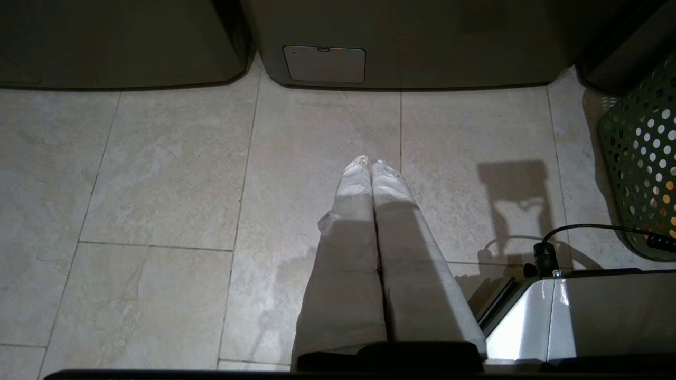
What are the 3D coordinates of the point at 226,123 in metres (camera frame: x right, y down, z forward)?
(-0.255, -0.159, 0.770)

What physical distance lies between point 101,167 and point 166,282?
12.05 inches

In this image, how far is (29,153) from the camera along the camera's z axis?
76.2 centimetres

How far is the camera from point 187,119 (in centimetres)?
77.6

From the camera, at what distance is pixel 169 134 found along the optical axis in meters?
0.765

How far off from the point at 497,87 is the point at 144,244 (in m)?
0.839

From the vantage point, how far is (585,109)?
2.479 feet

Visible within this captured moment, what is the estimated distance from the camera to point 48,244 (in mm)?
702

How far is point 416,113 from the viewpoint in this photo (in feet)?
2.514

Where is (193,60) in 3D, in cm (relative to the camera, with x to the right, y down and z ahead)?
(-30.5, -27.7, 70.5)

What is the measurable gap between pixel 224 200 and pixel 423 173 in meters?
0.421

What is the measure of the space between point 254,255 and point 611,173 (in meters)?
0.737

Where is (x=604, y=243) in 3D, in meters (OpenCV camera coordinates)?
(0.518, 0.097, 0.662)

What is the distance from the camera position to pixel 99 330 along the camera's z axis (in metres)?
0.649

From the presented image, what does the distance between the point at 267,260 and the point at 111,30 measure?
51.3cm

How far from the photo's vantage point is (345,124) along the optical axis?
0.763 meters

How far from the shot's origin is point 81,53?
2.197ft

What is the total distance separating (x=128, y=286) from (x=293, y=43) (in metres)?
0.573
